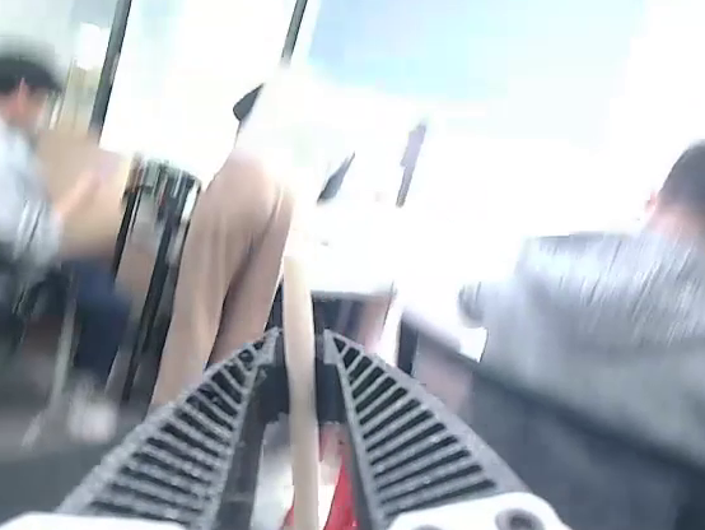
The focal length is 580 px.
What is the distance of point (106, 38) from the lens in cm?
252.6

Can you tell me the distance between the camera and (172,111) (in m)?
2.592

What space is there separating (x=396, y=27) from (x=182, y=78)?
100.9cm

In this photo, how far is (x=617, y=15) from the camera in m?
1.921

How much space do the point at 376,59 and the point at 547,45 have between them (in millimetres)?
640

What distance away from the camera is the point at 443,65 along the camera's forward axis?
2.158 m

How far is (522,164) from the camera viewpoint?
2.022 m

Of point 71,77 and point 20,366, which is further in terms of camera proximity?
point 71,77

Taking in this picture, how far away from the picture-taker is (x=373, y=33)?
2.280 m

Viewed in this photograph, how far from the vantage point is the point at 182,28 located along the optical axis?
8.394 ft

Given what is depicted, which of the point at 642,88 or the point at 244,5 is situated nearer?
the point at 642,88

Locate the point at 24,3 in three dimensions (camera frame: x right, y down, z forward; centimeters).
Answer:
(-138.1, -110.3, 238.6)

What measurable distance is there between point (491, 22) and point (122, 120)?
5.193ft

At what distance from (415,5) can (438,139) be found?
0.539 meters

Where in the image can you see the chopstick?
(299, 312)

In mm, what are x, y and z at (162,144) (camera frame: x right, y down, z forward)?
(-864, -547, 2599)

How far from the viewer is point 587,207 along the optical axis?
1.927 meters
